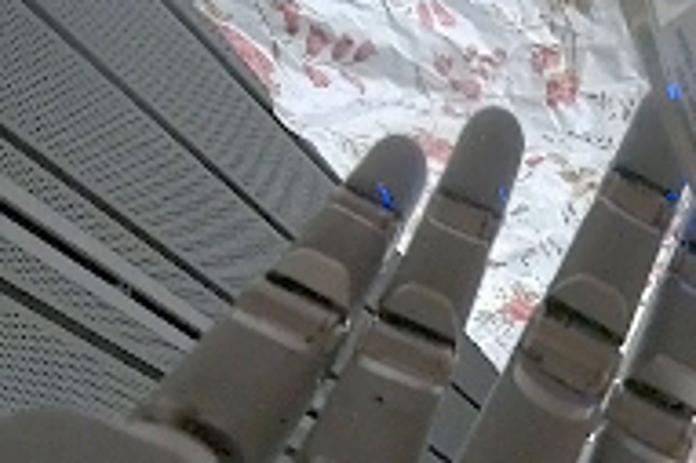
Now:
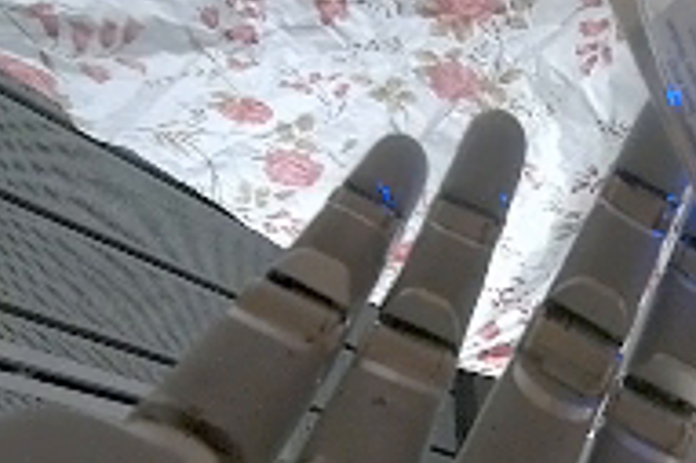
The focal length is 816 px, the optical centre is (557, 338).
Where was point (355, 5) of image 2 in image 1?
[584, 97]
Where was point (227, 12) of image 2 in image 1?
[461, 65]
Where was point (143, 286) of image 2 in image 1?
[253, 240]
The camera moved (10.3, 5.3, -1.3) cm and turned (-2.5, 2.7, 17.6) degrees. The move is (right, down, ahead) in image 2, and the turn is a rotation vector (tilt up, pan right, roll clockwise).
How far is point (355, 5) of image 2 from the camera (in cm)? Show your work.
Match in image 1: (584, 97)
Lens distortion: small, but non-square pixels can throw off triangulation
Estimated depth ≈ 70.5 cm
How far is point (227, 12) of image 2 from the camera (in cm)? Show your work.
Match in image 1: (461, 65)
Lens distortion: small, but non-square pixels can throw off triangulation
Estimated depth ≈ 70.5 cm
